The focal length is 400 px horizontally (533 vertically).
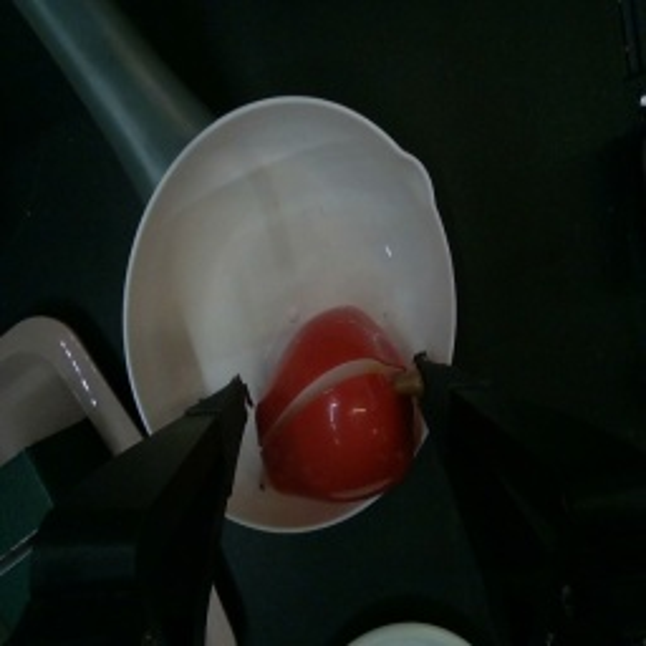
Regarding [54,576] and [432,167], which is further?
[432,167]

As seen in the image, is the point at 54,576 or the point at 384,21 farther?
the point at 384,21

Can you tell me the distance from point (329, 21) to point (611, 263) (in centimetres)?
16.7

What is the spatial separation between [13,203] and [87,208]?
3.5 cm

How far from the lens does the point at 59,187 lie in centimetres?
18.9

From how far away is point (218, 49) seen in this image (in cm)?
18.6

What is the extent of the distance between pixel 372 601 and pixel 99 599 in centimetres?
16.7

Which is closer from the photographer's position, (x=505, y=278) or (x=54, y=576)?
(x=54, y=576)

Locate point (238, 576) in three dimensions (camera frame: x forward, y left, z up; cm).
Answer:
(20.3, 4.4, -9.7)

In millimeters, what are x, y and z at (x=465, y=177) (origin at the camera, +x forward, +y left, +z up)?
(194, -69, 55)

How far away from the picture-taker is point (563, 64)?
0.190 metres

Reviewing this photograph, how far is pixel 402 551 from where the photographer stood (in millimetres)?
205

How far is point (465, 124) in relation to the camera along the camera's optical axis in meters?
0.192

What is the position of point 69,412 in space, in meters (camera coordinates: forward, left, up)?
(0.187, 0.122, -0.031)

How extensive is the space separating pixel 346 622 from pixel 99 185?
0.207m

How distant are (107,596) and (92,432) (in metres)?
0.131

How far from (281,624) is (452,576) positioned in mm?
92

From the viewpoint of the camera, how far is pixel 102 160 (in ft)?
0.619

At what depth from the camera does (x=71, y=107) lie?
186 millimetres

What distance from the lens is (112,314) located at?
19.5cm

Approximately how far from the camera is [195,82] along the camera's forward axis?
7.29 inches
